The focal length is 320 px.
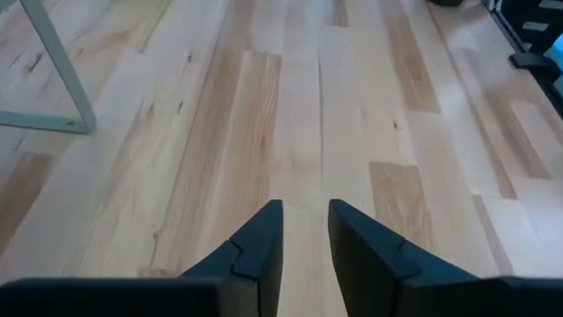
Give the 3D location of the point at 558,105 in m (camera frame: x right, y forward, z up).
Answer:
(0.319, 0.367, 0.061)

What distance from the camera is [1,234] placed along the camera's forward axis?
0.217 metres

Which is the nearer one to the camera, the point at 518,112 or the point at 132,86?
the point at 132,86

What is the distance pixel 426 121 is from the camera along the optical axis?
0.330 meters

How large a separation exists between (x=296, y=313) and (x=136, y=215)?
5.33 inches

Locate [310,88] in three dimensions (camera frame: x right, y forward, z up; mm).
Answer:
(31, 344, 76)

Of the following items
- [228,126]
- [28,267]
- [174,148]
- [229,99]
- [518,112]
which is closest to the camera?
[28,267]

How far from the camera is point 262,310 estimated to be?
0.063m

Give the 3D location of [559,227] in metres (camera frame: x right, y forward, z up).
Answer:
(0.233, 0.266, -0.058)

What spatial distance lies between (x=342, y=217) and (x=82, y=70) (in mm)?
343

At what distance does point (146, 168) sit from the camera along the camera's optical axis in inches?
10.28

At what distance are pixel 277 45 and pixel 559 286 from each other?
0.383 m

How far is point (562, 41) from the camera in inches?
88.71

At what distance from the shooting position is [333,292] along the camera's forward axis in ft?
0.709

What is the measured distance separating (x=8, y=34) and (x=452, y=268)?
471 mm

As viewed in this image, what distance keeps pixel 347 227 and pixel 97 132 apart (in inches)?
10.56

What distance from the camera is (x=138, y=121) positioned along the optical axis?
0.957 ft

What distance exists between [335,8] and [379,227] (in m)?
0.443

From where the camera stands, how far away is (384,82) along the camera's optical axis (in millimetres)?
363

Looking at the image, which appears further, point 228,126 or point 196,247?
point 228,126

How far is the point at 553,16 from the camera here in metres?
0.607

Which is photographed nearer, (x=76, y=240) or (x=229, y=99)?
(x=76, y=240)

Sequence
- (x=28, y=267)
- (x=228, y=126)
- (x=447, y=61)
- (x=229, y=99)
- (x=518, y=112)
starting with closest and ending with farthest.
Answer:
(x=28, y=267)
(x=228, y=126)
(x=229, y=99)
(x=518, y=112)
(x=447, y=61)
